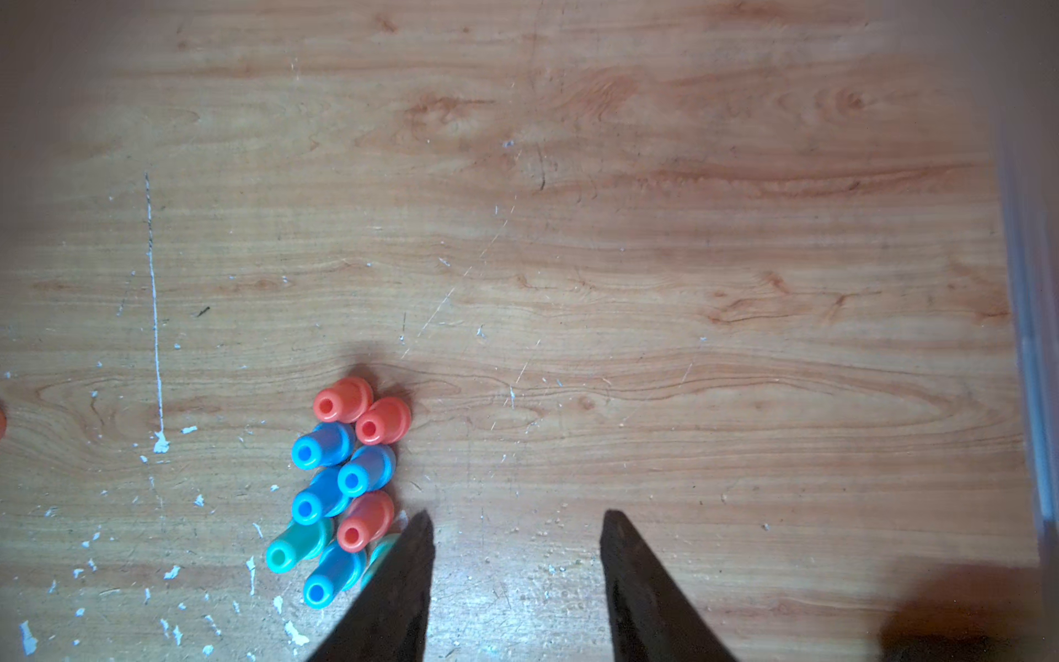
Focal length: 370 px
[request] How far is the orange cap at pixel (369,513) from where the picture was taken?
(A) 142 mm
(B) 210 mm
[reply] B
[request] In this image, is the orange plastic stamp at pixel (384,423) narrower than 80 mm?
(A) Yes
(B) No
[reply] A
